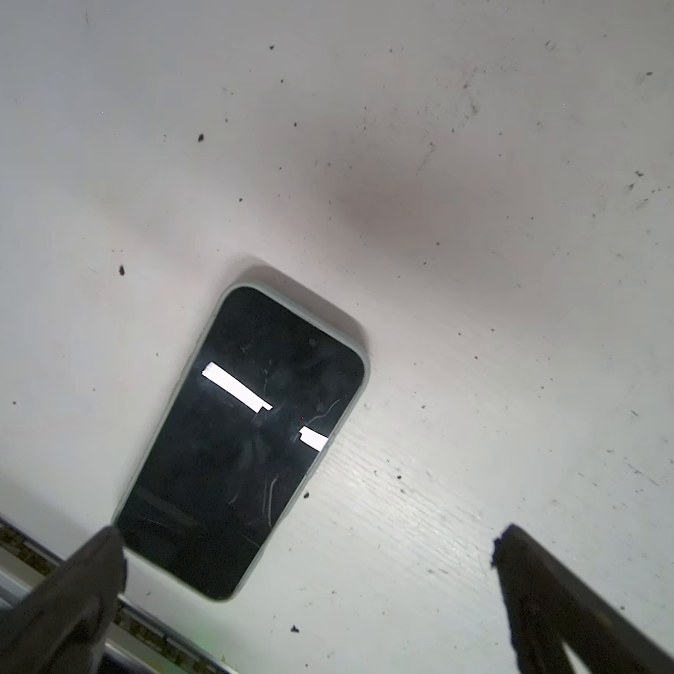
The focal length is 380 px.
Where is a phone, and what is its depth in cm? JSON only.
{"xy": [273, 382], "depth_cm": 17.2}
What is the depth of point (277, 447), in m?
0.18
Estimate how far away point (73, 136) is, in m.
0.17
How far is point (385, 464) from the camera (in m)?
0.18
